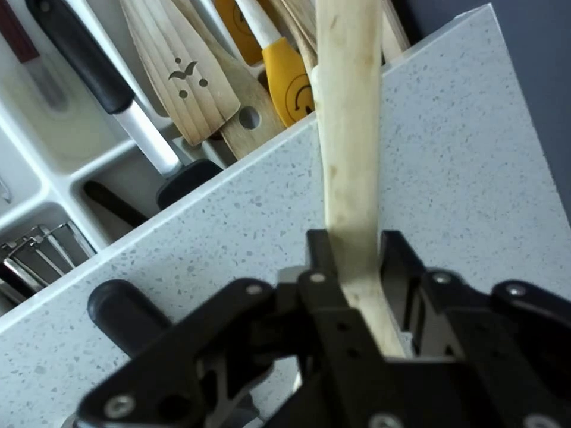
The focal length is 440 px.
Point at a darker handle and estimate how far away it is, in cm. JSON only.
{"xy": [71, 37], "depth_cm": 34.8}
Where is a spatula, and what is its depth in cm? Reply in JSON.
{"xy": [190, 82], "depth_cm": 36.5}
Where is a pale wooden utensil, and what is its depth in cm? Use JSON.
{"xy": [348, 94], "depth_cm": 14.6}
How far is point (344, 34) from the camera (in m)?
0.140
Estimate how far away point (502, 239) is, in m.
0.378
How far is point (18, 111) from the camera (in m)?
0.345
